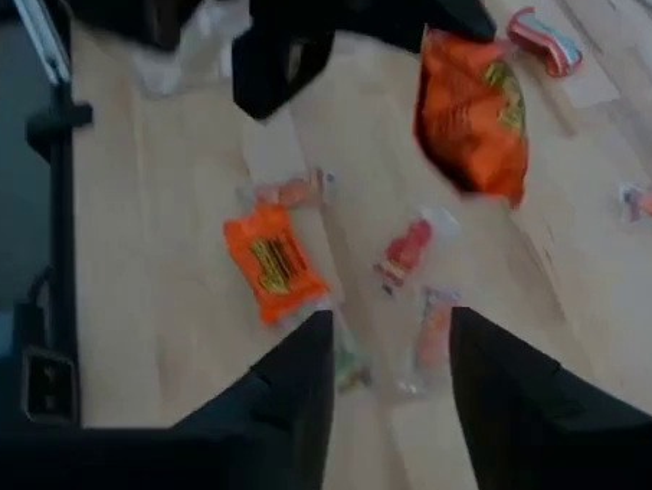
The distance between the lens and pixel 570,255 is 33.1 centimetres.
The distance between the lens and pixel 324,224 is 36.5 centimetres.
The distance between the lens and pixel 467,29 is 16.1 centimetres.
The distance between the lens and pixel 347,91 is 42.2 centimetres.
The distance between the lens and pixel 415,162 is 38.1 centimetres.
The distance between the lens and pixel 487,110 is 14.7 centimetres.
